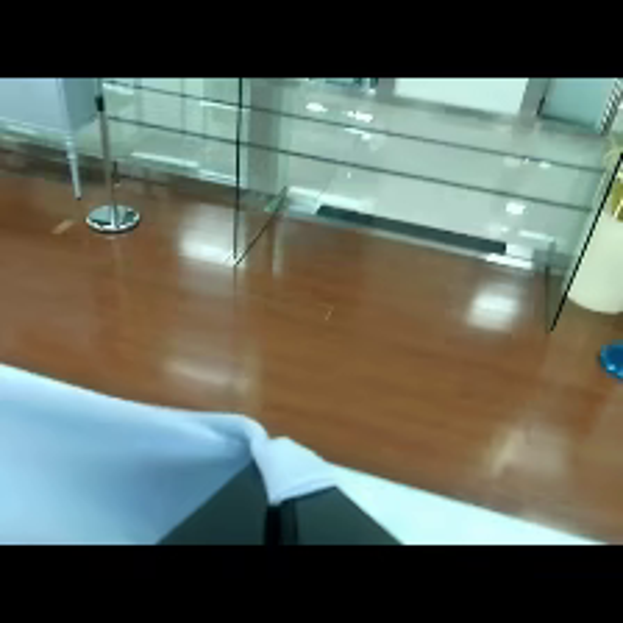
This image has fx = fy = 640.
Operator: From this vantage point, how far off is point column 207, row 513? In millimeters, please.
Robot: 145
